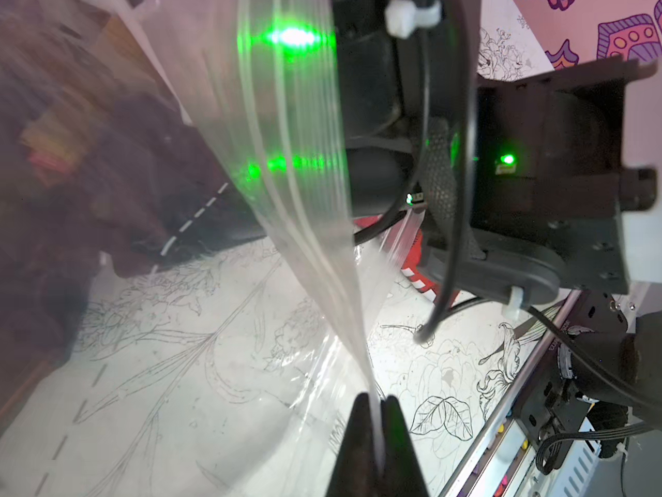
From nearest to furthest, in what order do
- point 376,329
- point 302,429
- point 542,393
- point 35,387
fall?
point 35,387, point 302,429, point 376,329, point 542,393

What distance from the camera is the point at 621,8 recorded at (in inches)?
14.69

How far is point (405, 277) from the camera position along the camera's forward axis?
1.037 feet

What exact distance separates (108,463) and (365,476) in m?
0.23

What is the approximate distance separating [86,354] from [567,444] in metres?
0.41

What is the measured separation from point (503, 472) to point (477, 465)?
0.095 feet

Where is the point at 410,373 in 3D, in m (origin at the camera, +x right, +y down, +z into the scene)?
(0.070, 0.100, 0.303)

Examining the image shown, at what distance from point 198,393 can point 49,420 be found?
0.08 meters

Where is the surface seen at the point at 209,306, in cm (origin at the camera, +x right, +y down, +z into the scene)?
(-8.4, 3.7, 26.6)

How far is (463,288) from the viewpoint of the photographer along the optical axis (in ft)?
0.46

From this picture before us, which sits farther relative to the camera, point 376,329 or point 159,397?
point 376,329

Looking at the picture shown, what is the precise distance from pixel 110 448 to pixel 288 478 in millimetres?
112

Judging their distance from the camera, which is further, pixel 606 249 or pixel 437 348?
pixel 437 348

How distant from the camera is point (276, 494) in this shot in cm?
26.2

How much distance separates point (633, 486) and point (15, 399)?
1.802 ft

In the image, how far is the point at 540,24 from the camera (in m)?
0.46

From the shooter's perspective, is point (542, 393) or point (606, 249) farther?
point (542, 393)

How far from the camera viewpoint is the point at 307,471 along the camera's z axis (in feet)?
0.88

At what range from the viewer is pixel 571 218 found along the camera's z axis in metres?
0.10

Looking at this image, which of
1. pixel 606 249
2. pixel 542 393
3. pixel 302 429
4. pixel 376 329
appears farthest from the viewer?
pixel 542 393

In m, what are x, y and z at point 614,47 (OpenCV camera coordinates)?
(0.383, -0.254, 0.400)

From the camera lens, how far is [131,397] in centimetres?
24.6

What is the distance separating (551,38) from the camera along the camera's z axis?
1.487 ft
